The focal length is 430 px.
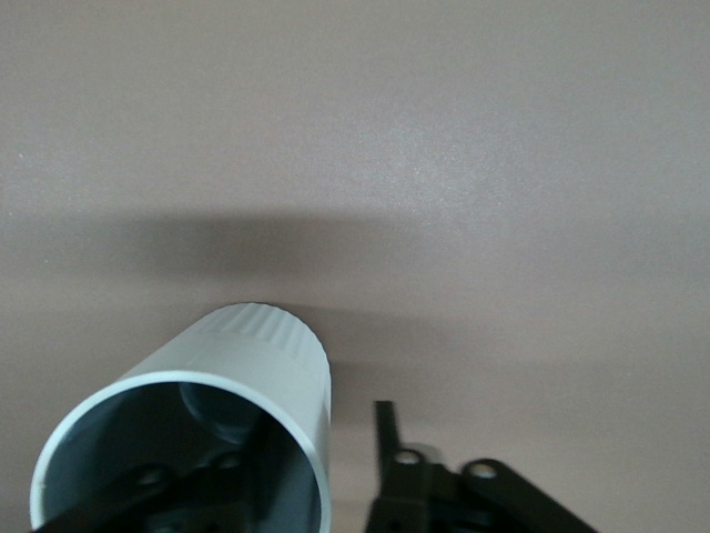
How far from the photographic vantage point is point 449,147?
7.65 inches

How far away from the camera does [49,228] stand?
196mm

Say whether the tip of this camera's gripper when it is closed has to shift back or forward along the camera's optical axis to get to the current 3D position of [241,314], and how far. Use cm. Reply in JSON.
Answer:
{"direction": "forward", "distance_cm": 2.2}

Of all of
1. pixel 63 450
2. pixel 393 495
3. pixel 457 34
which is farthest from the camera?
pixel 457 34

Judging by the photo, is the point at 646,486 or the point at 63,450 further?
the point at 646,486

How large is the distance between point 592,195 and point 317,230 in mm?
129

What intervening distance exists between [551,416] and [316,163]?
170 mm

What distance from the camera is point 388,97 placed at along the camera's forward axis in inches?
7.50

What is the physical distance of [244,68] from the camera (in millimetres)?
187

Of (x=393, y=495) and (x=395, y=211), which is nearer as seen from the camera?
(x=393, y=495)

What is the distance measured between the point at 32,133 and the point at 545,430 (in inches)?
11.02

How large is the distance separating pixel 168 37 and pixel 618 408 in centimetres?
27.6

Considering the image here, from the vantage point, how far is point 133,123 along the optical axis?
0.19 metres

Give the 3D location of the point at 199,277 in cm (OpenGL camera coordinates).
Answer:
(-7.4, -0.4, -20.1)

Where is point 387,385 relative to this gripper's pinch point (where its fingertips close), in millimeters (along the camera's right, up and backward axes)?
(25, 2, -47)

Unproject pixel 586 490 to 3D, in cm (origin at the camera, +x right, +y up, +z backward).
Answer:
(11.9, -11.6, -22.2)

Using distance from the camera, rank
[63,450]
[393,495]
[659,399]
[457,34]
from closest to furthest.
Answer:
[393,495] → [63,450] → [457,34] → [659,399]

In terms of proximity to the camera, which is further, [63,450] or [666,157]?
[666,157]

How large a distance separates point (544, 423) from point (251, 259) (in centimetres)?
16.7

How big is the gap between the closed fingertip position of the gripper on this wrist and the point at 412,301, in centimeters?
7.0

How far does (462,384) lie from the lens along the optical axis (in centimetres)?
21.2

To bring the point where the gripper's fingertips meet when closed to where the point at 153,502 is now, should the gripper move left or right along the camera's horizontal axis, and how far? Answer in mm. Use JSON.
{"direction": "left", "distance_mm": 39}

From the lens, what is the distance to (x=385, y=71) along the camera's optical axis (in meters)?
0.19

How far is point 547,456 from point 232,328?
171mm

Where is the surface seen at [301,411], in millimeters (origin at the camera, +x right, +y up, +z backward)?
(-17, -44, -131)

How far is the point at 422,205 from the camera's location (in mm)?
198

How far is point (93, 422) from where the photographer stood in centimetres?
13.8
